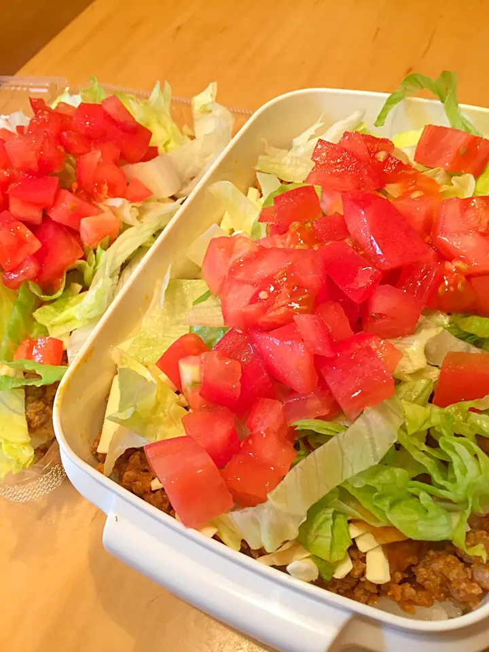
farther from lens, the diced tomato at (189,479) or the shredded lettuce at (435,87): shredded lettuce
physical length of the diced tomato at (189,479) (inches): 1
